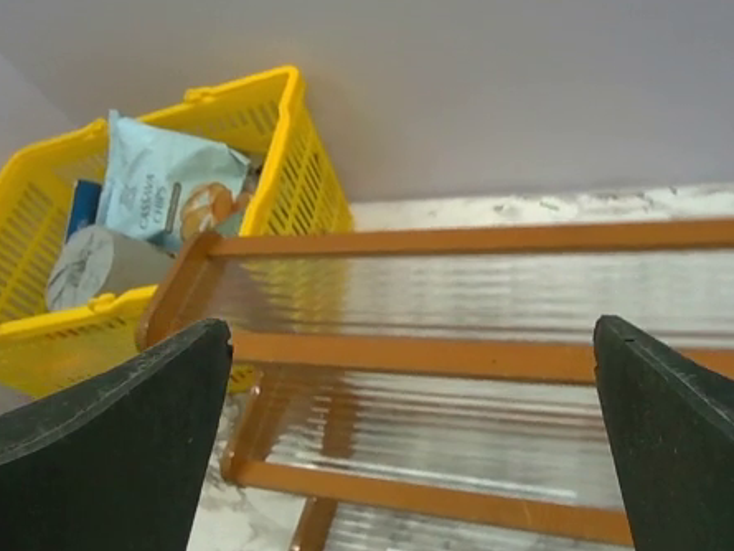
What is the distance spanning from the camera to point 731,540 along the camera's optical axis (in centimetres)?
7.7

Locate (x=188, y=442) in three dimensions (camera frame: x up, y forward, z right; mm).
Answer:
(-32, 130, -34)

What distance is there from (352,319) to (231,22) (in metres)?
0.464

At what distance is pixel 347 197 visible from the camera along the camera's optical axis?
0.949 metres

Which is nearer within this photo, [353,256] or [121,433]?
[121,433]

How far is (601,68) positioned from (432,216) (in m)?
0.304

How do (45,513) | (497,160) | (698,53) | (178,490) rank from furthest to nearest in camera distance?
(497,160) → (698,53) → (178,490) → (45,513)

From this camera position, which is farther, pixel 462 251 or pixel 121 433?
pixel 462 251

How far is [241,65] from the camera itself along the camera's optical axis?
0.801 meters

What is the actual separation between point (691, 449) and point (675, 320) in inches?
11.77

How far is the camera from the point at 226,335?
155 mm

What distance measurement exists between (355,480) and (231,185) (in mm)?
441

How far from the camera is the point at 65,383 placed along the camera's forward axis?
812 millimetres

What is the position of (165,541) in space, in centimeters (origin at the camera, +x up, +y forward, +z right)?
(-4.7, 12.0, -3.5)

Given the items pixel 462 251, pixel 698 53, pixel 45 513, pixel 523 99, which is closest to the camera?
pixel 45 513

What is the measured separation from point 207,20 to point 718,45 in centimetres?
55.8

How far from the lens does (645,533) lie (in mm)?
111

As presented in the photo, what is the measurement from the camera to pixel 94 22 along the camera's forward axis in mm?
818

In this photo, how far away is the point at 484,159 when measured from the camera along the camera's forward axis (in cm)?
80.3

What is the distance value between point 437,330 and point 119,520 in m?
0.323

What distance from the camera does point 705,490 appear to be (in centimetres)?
8.5

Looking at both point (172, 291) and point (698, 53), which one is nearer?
point (172, 291)

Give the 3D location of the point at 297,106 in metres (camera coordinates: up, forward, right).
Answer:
(0.189, 0.727, -0.076)
